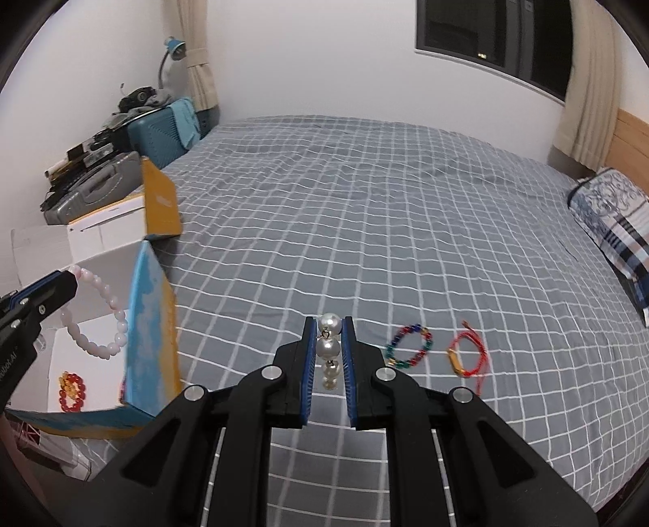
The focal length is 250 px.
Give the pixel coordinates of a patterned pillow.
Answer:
[612,218]

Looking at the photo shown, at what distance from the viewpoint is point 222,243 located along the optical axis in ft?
1.501

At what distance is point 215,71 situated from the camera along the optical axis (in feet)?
2.867

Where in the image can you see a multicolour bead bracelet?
(408, 352)

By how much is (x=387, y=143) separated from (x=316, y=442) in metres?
0.928

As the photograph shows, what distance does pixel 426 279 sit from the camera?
0.393 m

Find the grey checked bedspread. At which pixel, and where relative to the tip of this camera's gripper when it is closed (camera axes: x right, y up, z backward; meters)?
(365, 202), offset (0.081, 0.187, -0.466)

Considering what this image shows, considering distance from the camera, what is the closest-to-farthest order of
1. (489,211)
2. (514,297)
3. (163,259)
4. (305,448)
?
(305,448) < (514,297) < (163,259) < (489,211)

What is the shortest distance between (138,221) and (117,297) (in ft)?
0.742

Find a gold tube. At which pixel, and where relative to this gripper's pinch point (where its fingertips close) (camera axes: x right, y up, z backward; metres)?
(455, 361), offset (0.158, -0.089, -0.146)

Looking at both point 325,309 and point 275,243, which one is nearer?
point 325,309

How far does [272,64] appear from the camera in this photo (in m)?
0.853

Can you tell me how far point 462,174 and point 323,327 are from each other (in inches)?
33.50

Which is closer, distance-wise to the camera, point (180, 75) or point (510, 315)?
point (510, 315)

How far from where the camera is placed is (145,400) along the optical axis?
0.152 meters

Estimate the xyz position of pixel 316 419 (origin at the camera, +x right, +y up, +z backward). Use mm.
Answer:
(-17, -173, -239)

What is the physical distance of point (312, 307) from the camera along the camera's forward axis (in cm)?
34.8

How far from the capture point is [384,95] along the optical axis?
886mm

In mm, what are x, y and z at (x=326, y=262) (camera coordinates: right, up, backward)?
(-8, 3, -418)

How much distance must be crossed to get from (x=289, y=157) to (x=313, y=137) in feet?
0.557

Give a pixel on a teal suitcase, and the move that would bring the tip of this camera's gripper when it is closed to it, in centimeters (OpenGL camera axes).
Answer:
(162, 129), offset (-71.9, 60.5, -63.5)

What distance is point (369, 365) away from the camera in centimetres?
8.6

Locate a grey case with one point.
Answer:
(93, 194)
